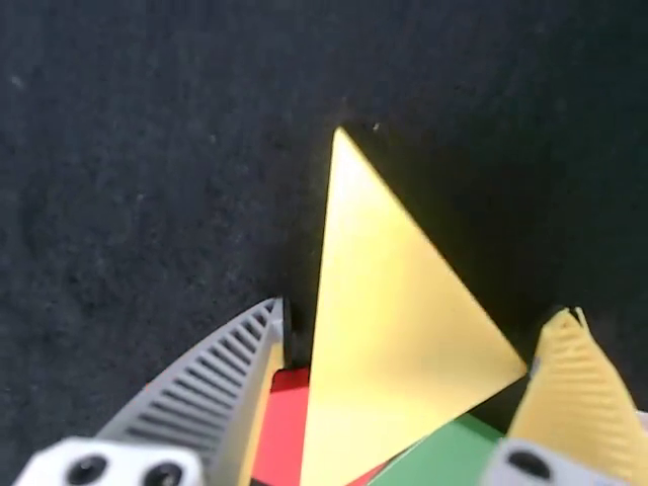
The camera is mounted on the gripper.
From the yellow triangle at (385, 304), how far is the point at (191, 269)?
4 cm
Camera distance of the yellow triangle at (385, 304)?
10 cm
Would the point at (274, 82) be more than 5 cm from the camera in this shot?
yes
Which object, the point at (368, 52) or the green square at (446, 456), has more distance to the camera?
the green square at (446, 456)
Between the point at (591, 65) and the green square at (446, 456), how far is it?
10 cm
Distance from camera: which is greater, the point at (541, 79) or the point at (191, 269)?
the point at (191, 269)
